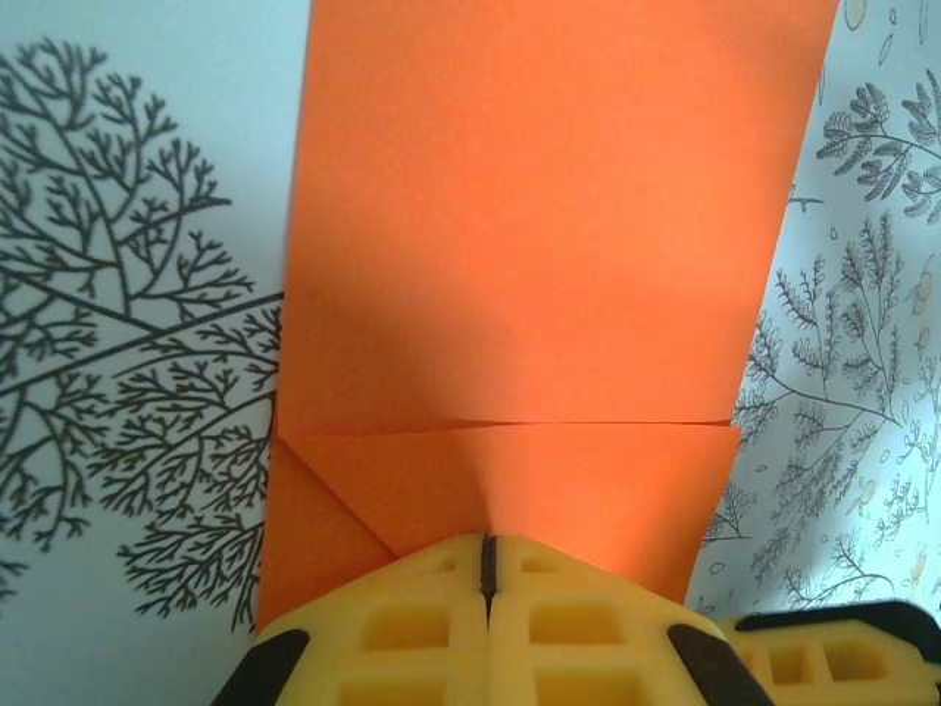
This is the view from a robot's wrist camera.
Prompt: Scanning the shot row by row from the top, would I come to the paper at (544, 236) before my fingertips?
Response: Yes.

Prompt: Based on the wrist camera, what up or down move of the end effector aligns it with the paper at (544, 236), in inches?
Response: 2.0 inches up relative to the gripper axis.

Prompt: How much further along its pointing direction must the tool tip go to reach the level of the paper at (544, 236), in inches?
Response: Roughly 0.7 inches ahead of the tips.

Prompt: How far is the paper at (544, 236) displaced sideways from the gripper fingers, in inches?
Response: 0.3 inches to the right or so.

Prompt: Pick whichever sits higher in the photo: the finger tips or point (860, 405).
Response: Point (860, 405) is higher in the photo.

